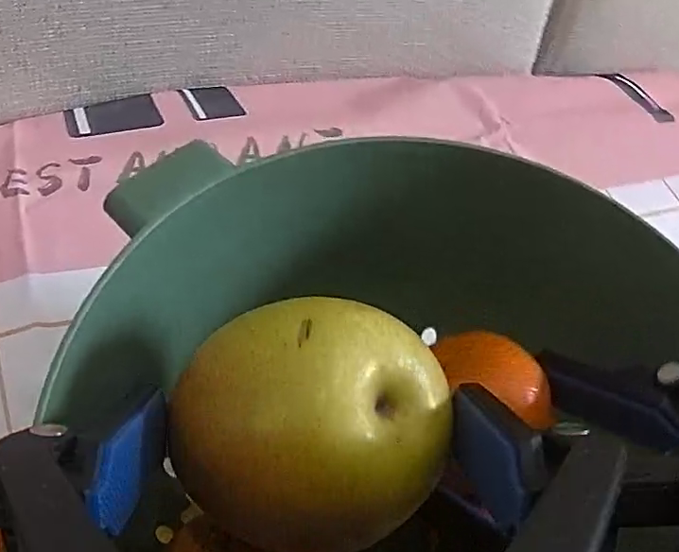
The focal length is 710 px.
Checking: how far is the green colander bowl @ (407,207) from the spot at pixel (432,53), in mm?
211

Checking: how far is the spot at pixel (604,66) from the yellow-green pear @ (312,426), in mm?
418

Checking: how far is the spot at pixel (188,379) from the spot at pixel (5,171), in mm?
170

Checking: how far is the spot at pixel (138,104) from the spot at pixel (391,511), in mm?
251

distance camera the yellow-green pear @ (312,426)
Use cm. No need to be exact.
12

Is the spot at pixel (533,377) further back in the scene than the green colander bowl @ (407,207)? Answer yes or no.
No.

